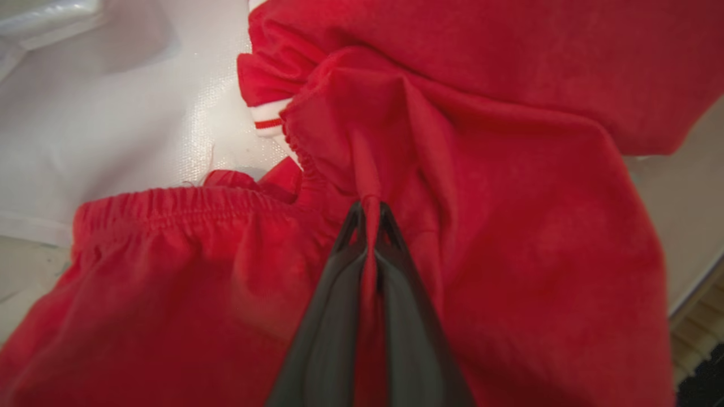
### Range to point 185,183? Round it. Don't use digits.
Five inches

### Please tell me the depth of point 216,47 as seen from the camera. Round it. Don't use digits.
Five inches

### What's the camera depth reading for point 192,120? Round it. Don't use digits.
Five inches

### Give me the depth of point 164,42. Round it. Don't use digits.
Four inches

